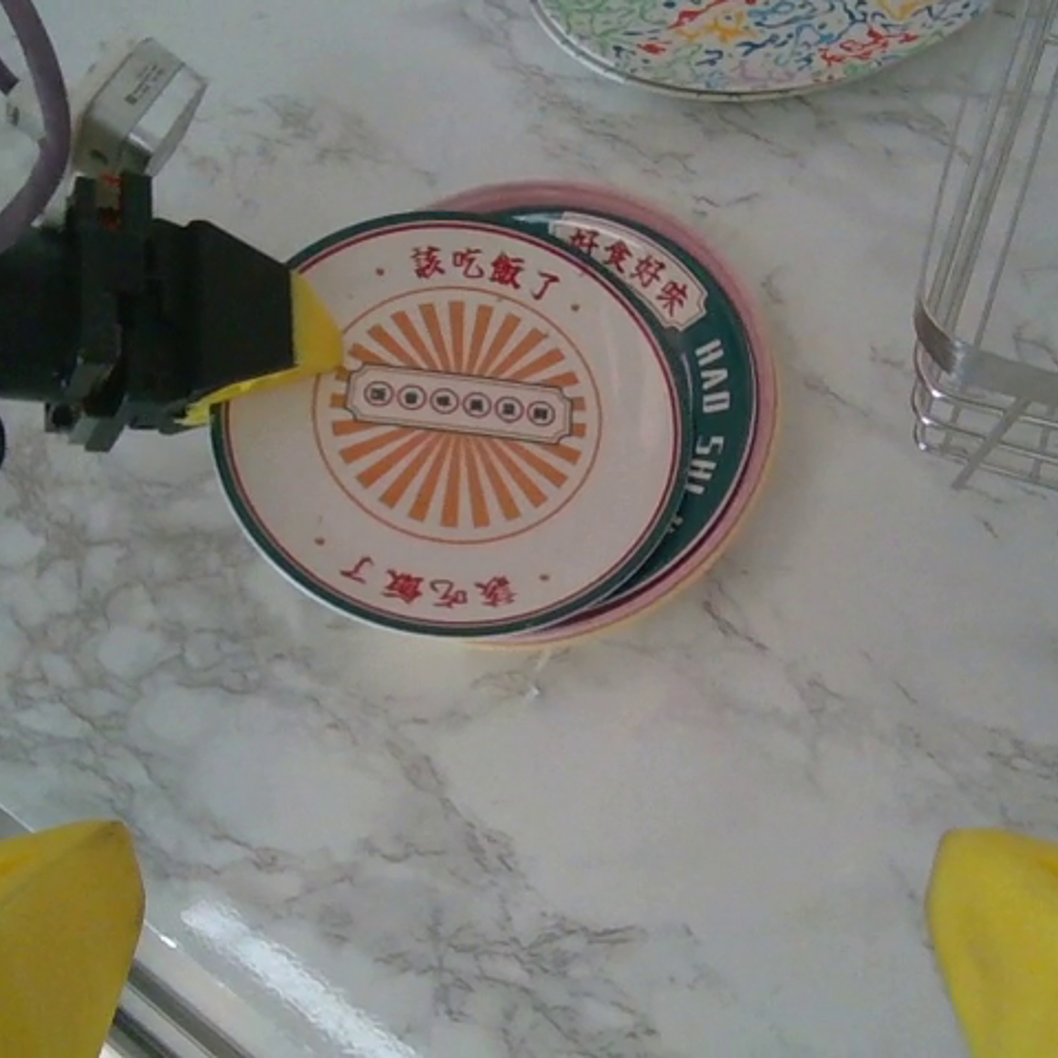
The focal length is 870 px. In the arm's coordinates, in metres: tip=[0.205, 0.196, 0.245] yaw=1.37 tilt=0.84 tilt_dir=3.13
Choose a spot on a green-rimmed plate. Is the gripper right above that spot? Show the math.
Green-rimmed plate: pixel (717, 386)
Spot straight below the gripper: (672, 888)
Error right in the picture ≈ 0.030 m
Error up in the picture ≈ 0.181 m
Picture right, in the arm's axes = (cos(yaw), sin(yaw)) = (cos(1.37), sin(1.37)) = (0.199, 0.980)
Picture up, in the arm's axes = (-sin(yaw), cos(yaw)) = (-0.980, 0.199)
Move = error right × picture right + error up × picture up = 0.030 × (0.199, 0.980) + 0.181 × (-0.980, 0.199) = (-0.171, 0.065) m
Goal = tip + move = (0.205, 0.196) + (-0.171, 0.065) = (0.034, 0.261) m
Length of the move = √((-0.171)² + 0.065²) = 0.183 m
Lined up (within 0.02 m)? 0.183 ≥ 0.02, so no
